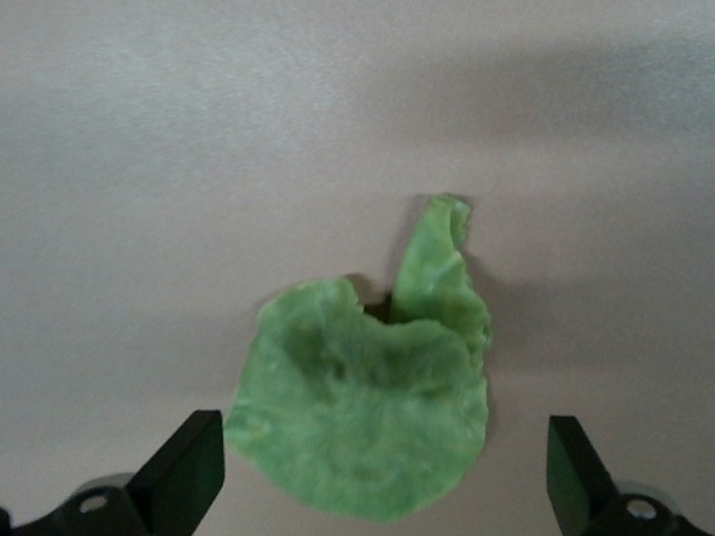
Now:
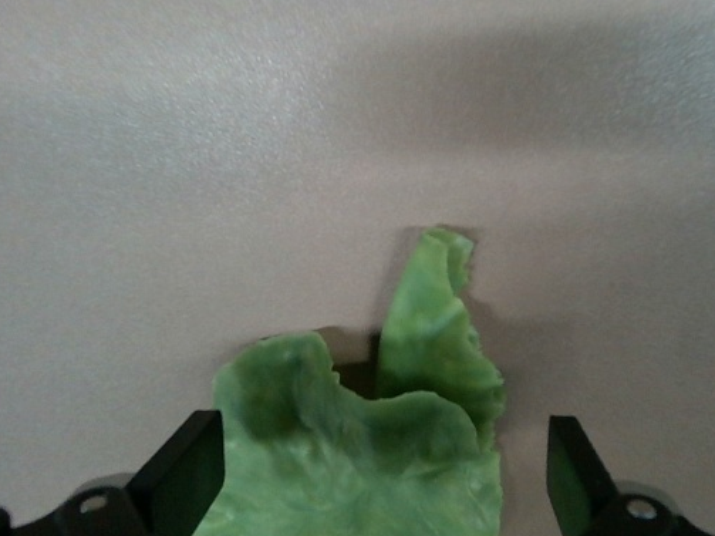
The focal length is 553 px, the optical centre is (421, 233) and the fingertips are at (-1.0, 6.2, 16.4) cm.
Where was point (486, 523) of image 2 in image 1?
[474, 434]
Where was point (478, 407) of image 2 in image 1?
[470, 339]
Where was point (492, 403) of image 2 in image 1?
[482, 337]
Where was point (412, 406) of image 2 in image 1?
[419, 334]
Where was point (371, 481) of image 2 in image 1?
[384, 395]
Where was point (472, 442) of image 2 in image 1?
[465, 367]
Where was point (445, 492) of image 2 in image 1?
[442, 408]
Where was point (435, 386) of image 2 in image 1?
[437, 319]
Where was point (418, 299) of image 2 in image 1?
[426, 250]
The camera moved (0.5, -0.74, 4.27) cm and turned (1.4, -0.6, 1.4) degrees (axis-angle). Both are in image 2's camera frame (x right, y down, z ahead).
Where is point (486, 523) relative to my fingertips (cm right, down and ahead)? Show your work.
Match in image 1: (474, 434)
Lens distortion: small
Without the rotation = (474, 434) rotated by (-1.4, 0.6, -1.4) degrees = (485, 448)
Disparity in y = 448 − 523 = -75 px
Pixels from centre = 448 − 233 = 215 px
Depth = (focal length × move down − pixels from centre × move ahead) ÷ disparity = (553 × (-0.74) − 215 × 4.27) ÷ (-75) = (-409.22 − 918.05) ÷ (-75) = -1327.27 ÷ (-75) = 17.7 cm
Right of the camera = (x − centre x) × depth ÷ focal length = (486 − 421) × 17.7 ÷ 553 = 2.1 cm
Down from the camera = (y − centre y) × depth ÷ focal length = (523 − 233) × 17.7 ÷ 553 = 9.3 cm
Offset = (right, down, depth) − fingertips = (2.1, 9.3, 17.7) − (-1.0, 6.2, 16.4) = (3.1, 3.1, 1.3) cm
Between the fingers? no
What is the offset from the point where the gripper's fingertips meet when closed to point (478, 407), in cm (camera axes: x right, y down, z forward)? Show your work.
Match in image 1: (470, 339)
Lens distortion: small
Without the rotation = (470, 339) rotated by (-1.4, 0.6, -1.4) degrees = (479, 352)
Disparity in y = 352 − 407 = -55 px
Pixels from centre = 352 − 233 = 119 px
Depth = (focal length × move down − pixels from centre × move ahead) ÷ disparity = (553 × (-0.74) − 119 × 4.27) ÷ (-55) = (-409.22 − 508.13) ÷ (-55) = -917.35 ÷ (-55) = 16.7 cm
Right of the camera = (x − centre x) × depth ÷ focal length = (478 − 421) × 16.7 ÷ 553 = 1.7 cm
Down from the camera = (y − centre y) × depth ÷ focal length = (407 − 233) × 16.7 ÷ 553 = 5.3 cm
Offset = (right, down, depth) − fingertips = (1.7, 5.3, 16.7) − (-1.0, 6.2, 16.4) = (2.7, -0.9, 0.3) cm
Between the fingers? maybe
